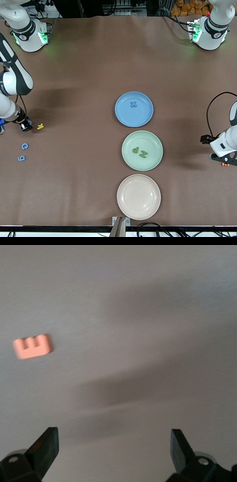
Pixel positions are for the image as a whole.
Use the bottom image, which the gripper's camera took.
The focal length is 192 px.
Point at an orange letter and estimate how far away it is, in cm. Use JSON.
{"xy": [33, 346], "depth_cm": 19.1}
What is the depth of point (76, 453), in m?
0.227
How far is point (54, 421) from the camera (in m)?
0.217
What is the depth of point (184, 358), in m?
0.203
